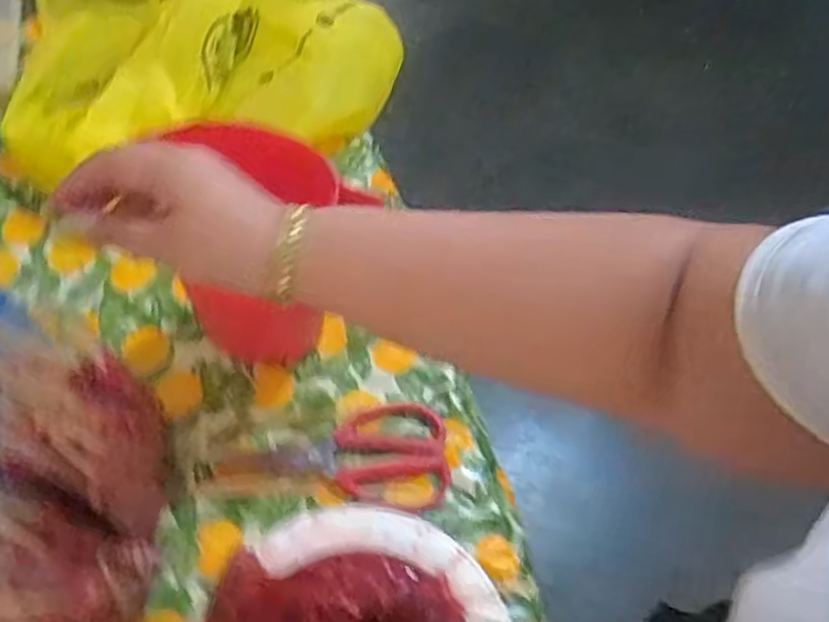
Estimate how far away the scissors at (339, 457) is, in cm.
68.5
